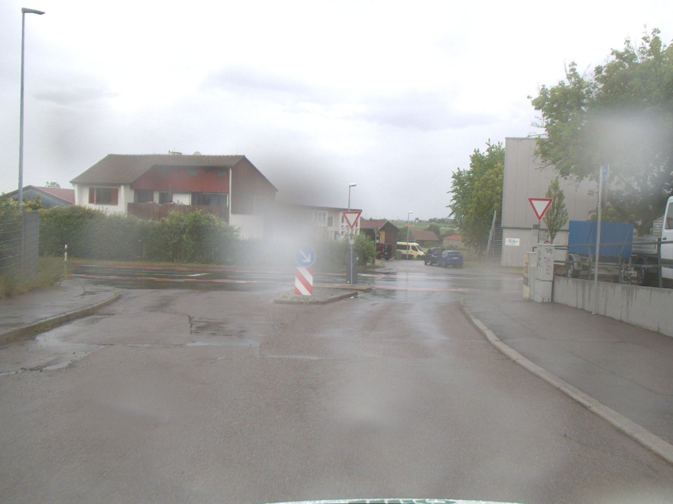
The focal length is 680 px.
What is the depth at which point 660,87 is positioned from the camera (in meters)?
20.2

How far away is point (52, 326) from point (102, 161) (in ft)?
173

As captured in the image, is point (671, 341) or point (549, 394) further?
point (671, 341)

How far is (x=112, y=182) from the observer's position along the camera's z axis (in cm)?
5729

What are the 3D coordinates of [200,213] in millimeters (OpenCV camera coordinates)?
(-9407, -2516, 47388)

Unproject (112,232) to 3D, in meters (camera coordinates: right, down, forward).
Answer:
(-15.82, -1.34, 48.73)

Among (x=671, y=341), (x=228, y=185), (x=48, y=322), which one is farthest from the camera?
(x=228, y=185)

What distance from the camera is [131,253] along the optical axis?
48.9 m

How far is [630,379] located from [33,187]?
2412 inches

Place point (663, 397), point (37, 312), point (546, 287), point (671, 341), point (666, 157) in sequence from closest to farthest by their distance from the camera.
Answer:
point (663, 397) < point (671, 341) < point (37, 312) < point (546, 287) < point (666, 157)

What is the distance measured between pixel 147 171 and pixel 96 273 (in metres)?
12.0

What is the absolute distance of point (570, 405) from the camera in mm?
6724

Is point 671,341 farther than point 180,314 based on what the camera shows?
No

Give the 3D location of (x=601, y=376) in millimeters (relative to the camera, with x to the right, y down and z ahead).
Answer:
(3172, 1417, 7999)

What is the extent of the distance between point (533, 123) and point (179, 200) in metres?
40.5

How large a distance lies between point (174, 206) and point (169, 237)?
8.48m

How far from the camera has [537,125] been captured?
2514 centimetres

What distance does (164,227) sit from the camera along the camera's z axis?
49.1 m

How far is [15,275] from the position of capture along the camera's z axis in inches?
649

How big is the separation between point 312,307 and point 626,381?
10.3 m

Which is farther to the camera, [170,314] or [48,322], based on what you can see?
[170,314]

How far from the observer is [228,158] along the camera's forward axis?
189ft

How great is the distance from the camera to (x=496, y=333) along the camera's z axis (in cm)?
1195
